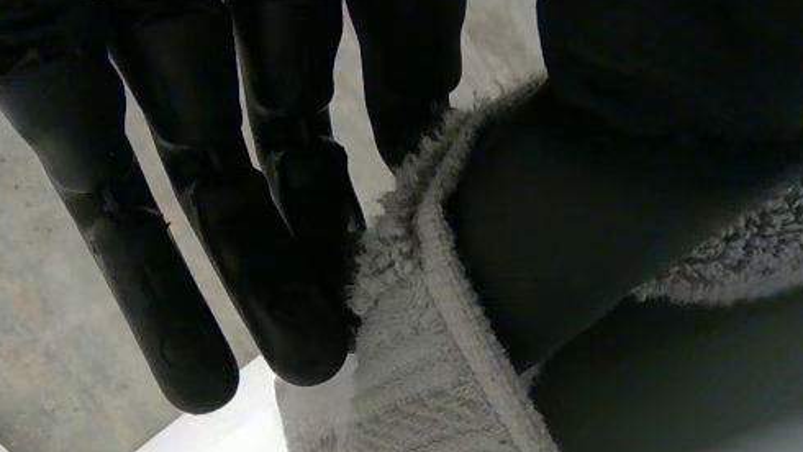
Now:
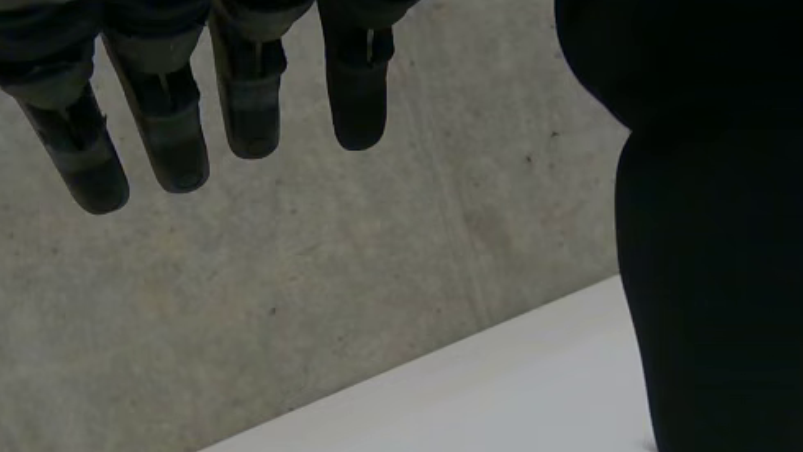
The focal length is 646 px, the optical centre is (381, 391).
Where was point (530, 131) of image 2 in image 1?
out of view
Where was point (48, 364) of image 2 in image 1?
[94, 306]
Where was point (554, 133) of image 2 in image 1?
out of view
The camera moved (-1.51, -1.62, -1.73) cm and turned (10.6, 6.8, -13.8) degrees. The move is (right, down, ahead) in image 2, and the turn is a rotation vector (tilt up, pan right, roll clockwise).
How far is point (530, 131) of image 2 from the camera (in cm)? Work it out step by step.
Same point in image 1: out of view, so can't triangulate
Depth by eye ≈ 67.2 cm
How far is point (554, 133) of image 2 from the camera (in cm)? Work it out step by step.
Same point in image 1: out of view, so can't triangulate
Depth by eye ≈ 68.0 cm
